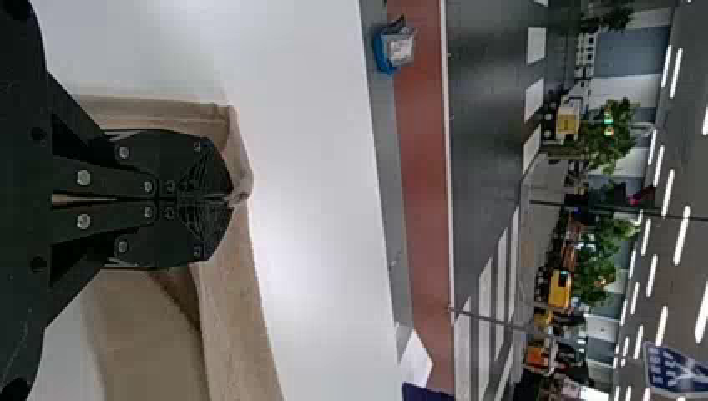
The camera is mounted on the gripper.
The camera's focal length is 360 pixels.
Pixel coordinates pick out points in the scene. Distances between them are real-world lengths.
What's the spatial distance between the spot at pixel (366, 114) and the spot at pixel (378, 67)? -> approx. 1.66 m
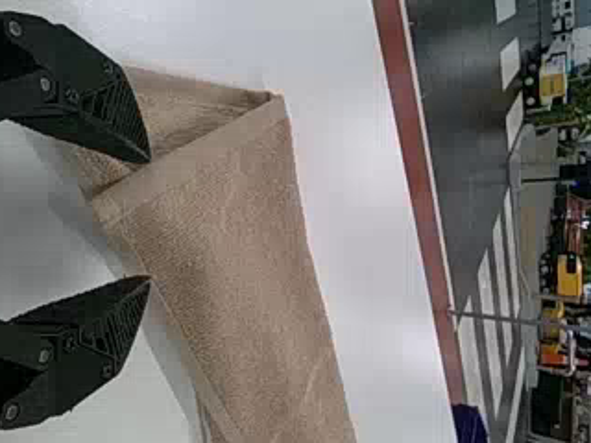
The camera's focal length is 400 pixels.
What's the spatial distance between the spot at pixel (510, 301) and the spot at pixel (562, 113)? -> approx. 3.90 m
